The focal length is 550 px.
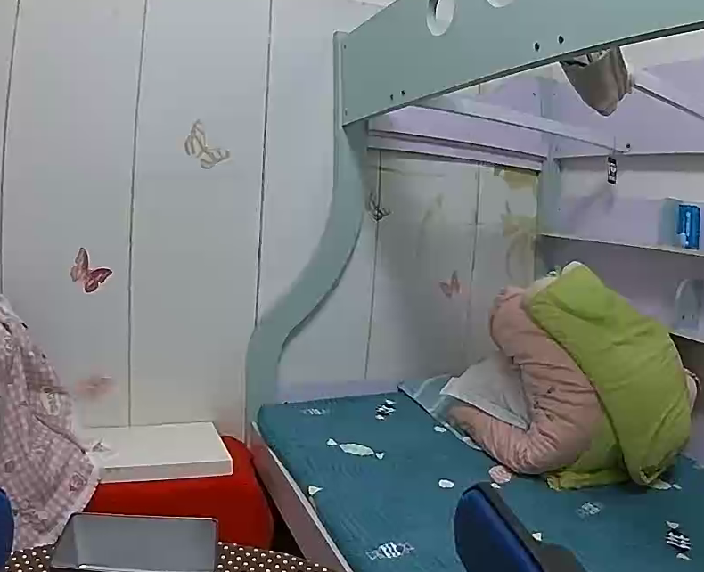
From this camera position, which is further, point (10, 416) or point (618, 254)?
point (618, 254)

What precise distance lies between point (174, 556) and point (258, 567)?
0.427ft

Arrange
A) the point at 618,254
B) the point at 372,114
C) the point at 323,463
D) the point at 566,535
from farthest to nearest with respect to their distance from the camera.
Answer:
the point at 618,254 → the point at 372,114 → the point at 323,463 → the point at 566,535

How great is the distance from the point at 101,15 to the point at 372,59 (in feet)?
2.719

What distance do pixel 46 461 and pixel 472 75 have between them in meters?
1.358

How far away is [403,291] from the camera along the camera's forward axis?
6.320ft

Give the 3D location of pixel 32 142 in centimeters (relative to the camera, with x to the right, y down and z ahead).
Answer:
(-91.2, -44.8, 138.4)

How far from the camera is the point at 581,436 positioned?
127.7 cm

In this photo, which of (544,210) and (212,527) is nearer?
(212,527)

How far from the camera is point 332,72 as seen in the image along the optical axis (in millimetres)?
1739

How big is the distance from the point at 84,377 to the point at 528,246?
5.594ft

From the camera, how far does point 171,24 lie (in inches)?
59.49

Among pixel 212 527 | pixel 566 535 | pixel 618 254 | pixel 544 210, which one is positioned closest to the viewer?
pixel 212 527

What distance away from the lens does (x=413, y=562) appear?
96.8cm

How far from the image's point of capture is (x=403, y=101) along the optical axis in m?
1.362

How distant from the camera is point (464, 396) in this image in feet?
5.326

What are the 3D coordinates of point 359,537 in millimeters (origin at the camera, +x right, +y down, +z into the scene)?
(32, 509, 1046)

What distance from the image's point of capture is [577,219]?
6.533 feet

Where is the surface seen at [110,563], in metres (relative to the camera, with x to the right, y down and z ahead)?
(-0.190, 0.228, 0.378)

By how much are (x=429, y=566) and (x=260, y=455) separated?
2.523 ft

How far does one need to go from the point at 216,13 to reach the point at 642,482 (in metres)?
1.833

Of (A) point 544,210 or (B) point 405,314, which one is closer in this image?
(B) point 405,314

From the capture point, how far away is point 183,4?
1.516 metres
